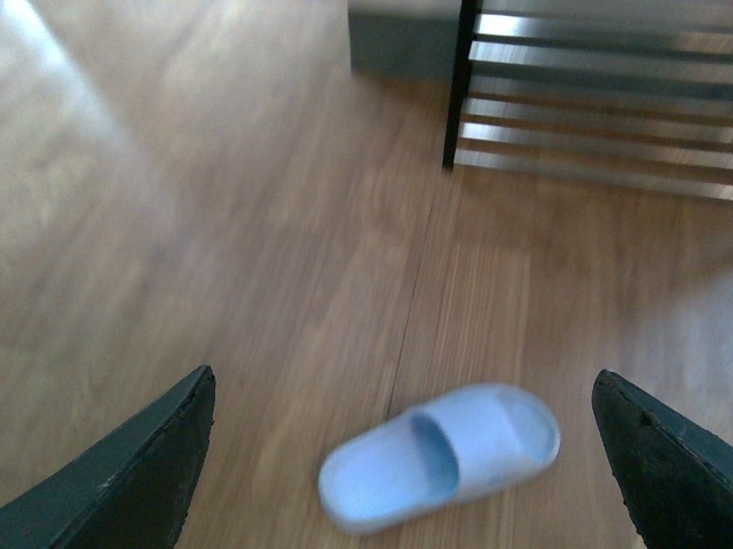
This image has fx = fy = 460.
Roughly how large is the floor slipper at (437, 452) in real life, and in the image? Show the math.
True size ≈ 24.6 cm
Endpoints: (319, 492), (552, 415)
Size in the image = √((552 − 319)² + (492 − 415)²) = 245 px
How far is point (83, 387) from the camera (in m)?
0.53
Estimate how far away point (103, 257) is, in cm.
61.3
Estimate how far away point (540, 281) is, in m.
0.56
